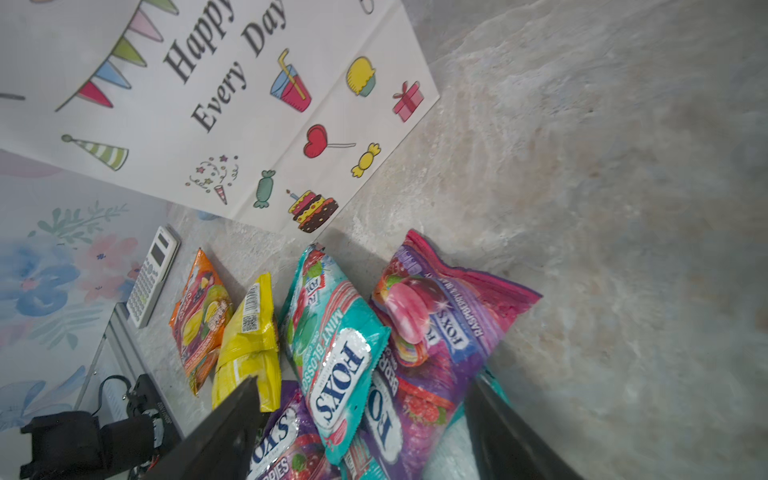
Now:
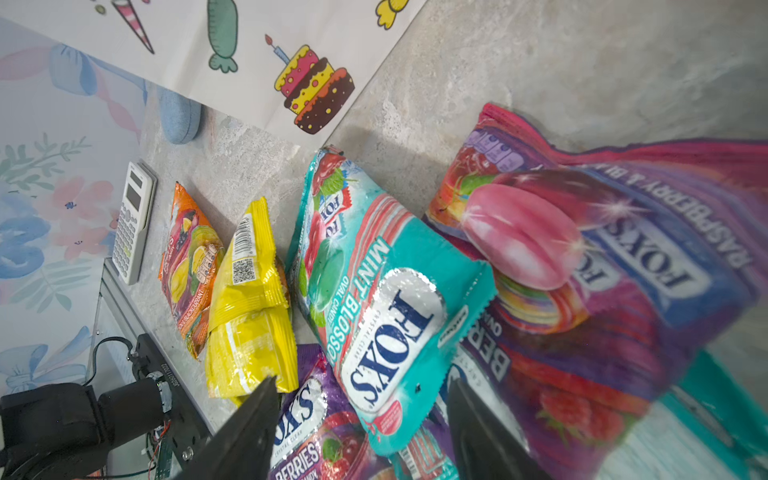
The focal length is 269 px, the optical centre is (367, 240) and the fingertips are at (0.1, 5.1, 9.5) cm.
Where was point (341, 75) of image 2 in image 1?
[329, 201]
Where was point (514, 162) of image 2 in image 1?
[417, 269]
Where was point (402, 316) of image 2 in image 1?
[348, 357]
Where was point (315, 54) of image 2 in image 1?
[314, 193]
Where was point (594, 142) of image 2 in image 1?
[462, 260]
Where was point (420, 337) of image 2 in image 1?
[357, 371]
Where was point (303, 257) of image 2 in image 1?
[291, 316]
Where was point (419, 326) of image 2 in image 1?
[357, 364]
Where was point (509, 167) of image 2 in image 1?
[414, 272]
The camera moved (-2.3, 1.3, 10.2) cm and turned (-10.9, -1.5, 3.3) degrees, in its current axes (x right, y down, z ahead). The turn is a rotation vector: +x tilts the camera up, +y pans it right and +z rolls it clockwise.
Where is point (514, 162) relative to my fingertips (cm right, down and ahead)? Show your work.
Same point in image 1: (417, 269)
Lens distortion: small
Without the rotation = (417, 269) rotated by (10.9, 1.5, -3.3) degrees = (424, 215)
Disparity in x = 424 - 514 = -90 px
Pixels from centre = 424 - 367 = 57 px
Depth = (focal length · move right - pixels from centre · move ahead) / disparity = (269 · (-2.3) - 57 · 10.2) / (-90) = (-618.7 - 581.4) / (-90) = -1200.1 / (-90) = 13.3 cm
Right of the camera ≈ 7.3 cm
Down from the camera ≈ -3.6 cm
From the fingertips = (right, down, depth) - fingertips = (7.3, -3.6, 13.3) - (0.1, 5.1, 9.5) = (7.2, -8.7, 3.8) cm
Between the fingers? no
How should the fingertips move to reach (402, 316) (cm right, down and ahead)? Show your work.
Same point in image 1: (348, 357)
Lens distortion: small
Without the rotation = (348, 357) rotated by (10.9, 1.5, -3.3) degrees = (361, 301)
Disparity in x = 361 - 402 = -41 px
Pixels from centre = 361 - 367 = -6 px
Depth = (focal length · move right - pixels from centre · move ahead) / disparity = (269 · (-2.3) - (-6) · 10.2) / (-41) = (-618.7 - (-61.2)) / (-41) = -557.5 / (-41) = 13.6 cm
Right of the camera ≈ 1.8 cm
Down from the camera ≈ 3.6 cm
From the fingertips = (right, down, depth) - fingertips = (1.8, 3.6, 13.6) - (0.1, 5.1, 9.5) = (1.7, -1.5, 4.1) cm
Between the fingers? no
